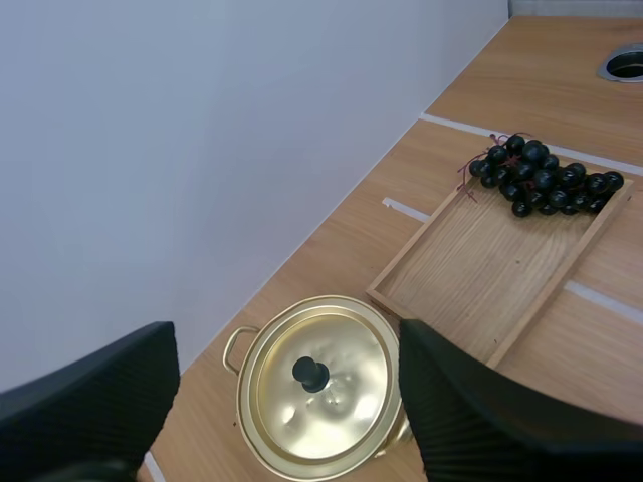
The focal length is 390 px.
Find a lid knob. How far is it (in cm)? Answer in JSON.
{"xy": [308, 372], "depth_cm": 34.2}
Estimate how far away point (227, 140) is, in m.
0.426
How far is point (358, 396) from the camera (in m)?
0.341
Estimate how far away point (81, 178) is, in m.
0.347
